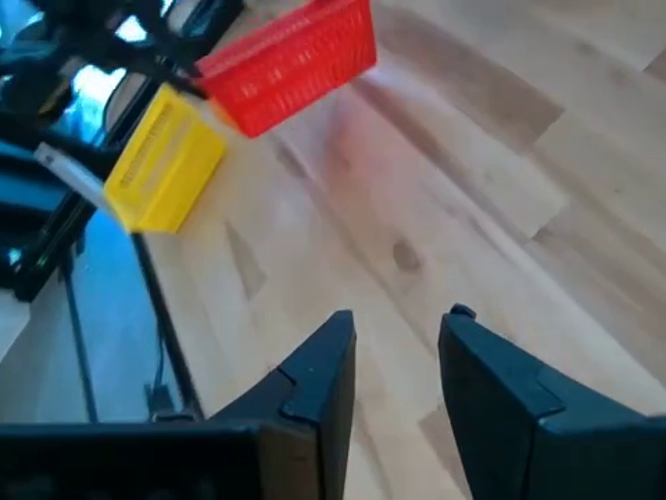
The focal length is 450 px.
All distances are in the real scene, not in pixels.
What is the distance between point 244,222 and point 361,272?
16.5 centimetres

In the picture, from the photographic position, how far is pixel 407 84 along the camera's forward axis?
15.54 inches

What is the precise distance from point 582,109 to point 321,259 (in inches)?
9.09

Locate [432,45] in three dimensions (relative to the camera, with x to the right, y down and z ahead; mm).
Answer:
(87, -178, 389)

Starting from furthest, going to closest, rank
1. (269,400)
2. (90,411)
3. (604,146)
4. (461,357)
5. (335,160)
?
1. (90,411)
2. (335,160)
3. (604,146)
4. (461,357)
5. (269,400)

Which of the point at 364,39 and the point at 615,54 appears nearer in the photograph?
the point at 615,54

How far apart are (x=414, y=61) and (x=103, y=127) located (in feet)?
1.777

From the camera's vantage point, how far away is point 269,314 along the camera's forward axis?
42.0cm

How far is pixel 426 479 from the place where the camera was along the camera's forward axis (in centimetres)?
29.5

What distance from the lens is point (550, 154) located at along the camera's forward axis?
302 mm

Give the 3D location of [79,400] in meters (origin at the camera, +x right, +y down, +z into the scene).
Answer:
(-1.257, 0.750, 2.296)

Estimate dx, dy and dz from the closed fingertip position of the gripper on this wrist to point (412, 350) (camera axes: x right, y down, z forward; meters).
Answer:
(0.042, 0.054, 0.216)

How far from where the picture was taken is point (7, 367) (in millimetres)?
2887

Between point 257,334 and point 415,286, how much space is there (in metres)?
0.165

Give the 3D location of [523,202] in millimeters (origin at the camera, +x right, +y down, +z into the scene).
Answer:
(132, -33, 304)

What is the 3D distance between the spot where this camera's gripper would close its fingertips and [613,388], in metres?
0.206

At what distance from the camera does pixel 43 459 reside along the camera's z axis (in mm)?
36

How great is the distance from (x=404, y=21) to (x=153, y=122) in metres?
0.323

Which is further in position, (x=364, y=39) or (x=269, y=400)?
(x=364, y=39)

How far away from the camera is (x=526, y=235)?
0.974 ft

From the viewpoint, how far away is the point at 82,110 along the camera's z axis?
2.370 feet

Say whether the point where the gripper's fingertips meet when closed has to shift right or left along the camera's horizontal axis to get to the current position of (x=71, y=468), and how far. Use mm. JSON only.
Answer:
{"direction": "left", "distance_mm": 37}

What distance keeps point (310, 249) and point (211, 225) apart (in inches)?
6.07

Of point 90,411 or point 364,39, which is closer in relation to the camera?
point 364,39

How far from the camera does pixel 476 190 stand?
0.328 m

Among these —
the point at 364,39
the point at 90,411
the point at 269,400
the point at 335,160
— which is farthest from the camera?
the point at 90,411

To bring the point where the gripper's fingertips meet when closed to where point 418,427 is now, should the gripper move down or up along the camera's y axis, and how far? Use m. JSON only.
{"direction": "down", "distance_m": 0.103}
